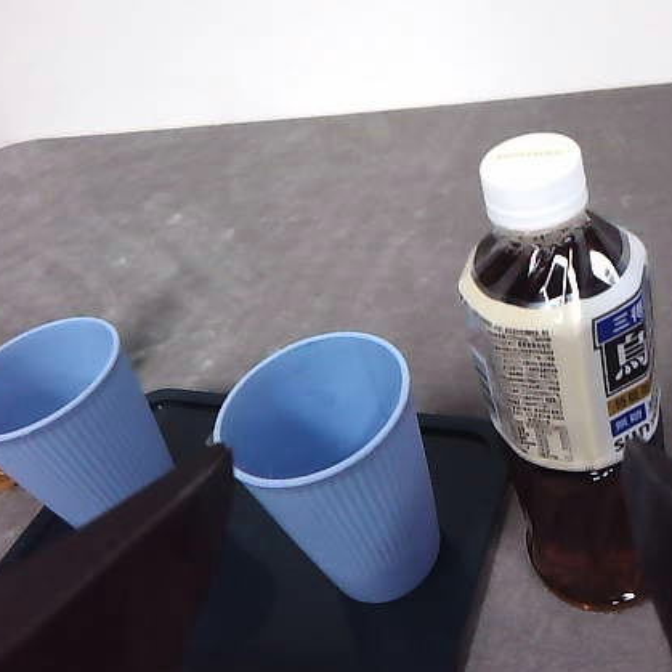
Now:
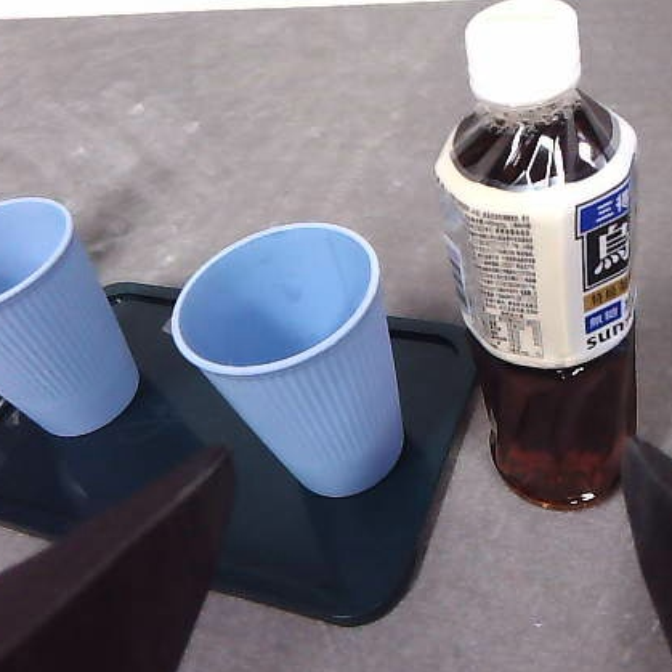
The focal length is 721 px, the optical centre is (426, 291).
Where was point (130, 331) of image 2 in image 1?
[171, 436]
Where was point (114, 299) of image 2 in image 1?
[155, 405]
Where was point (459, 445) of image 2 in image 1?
[496, 544]
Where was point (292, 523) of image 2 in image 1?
[333, 632]
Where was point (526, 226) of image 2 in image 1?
[547, 340]
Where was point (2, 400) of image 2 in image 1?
[48, 511]
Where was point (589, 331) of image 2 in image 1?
[615, 433]
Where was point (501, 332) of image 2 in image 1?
[529, 438]
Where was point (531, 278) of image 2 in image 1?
[555, 386]
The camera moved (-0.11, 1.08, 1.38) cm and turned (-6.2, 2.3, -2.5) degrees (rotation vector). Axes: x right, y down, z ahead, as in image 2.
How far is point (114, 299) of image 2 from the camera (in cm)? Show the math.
In image 1: (155, 405)
Lens distortion: small
With the camera's turn undone = (155, 405) rotated by (6.2, -2.3, 2.5) degrees = (121, 315)
Shift in y = 315 - 299 = 16 px
Pixels from centre = 315 - 291 = 24 px
Depth = (focal length * move down - pixels from centre * move ahead) / shift = (721 * 1.08 - 24 * 1.38) / 16 = (778.68 - 33.12) / 16 = 745.56 / 16 = 46.6 cm
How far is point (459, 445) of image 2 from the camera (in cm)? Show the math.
In image 1: (496, 544)
Lens distortion: small
With the camera's turn undone = (496, 544) rotated by (6.2, -2.3, 2.5) degrees = (456, 461)
Shift in y = 461 - 445 = 16 px
Pixels from centre = 461 - 291 = 170 px
Depth = (focal length * move down - pixels from centre * move ahead) / shift = (721 * 1.08 - 170 * 1.38) / 16 = (778.68 - 234.6) / 16 = 544.08 / 16 = 34.0 cm
